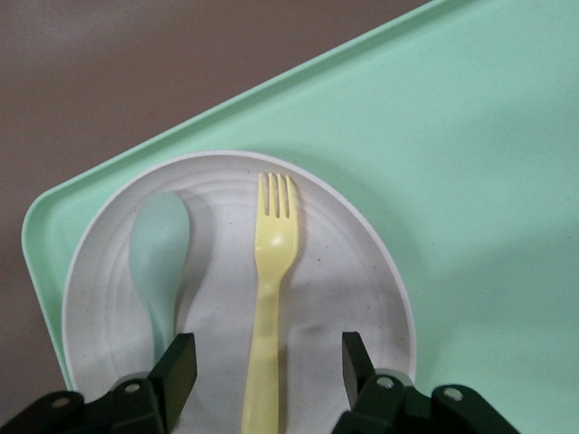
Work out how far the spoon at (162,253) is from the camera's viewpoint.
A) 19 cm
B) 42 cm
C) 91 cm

A) 19 cm

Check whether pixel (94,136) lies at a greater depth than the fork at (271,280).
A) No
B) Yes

B) Yes

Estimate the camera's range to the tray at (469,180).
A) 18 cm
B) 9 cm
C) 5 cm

A) 18 cm

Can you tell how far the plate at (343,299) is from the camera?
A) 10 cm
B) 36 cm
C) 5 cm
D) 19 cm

D) 19 cm

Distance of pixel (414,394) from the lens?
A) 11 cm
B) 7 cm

A) 11 cm

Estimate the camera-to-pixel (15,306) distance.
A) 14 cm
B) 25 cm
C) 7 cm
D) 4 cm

B) 25 cm

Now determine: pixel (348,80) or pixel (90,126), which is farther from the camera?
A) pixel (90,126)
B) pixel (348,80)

A) pixel (90,126)

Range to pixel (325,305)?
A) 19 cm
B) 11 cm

A) 19 cm

